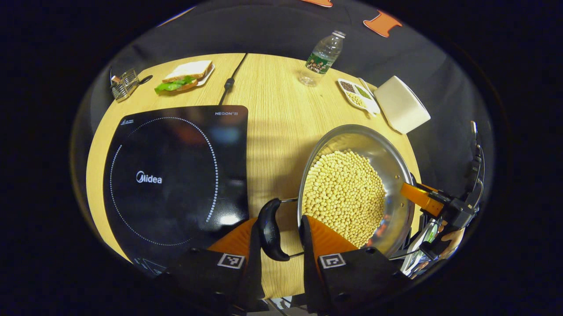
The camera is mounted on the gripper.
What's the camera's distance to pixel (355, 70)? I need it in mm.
470 mm
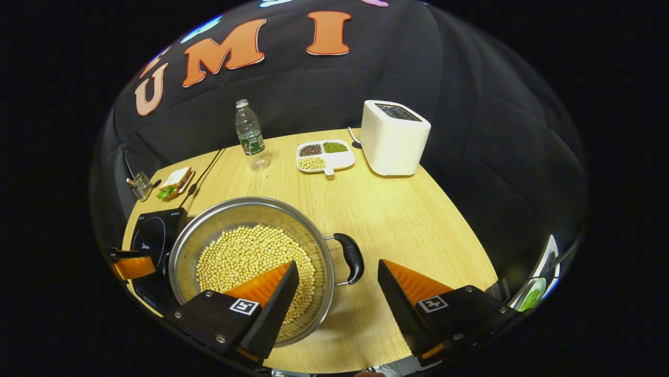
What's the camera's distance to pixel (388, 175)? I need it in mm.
406 mm
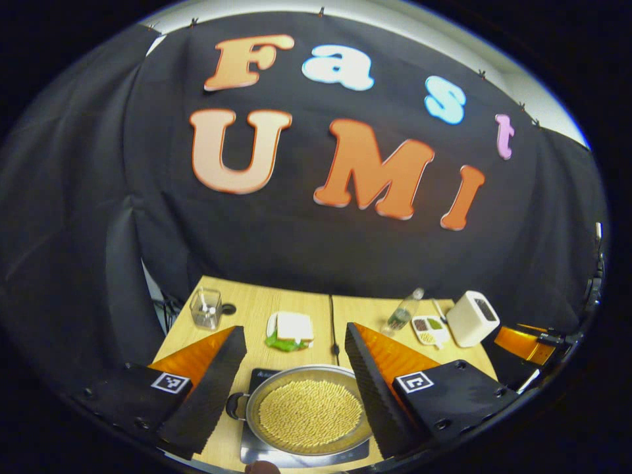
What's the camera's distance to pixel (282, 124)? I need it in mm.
480 mm
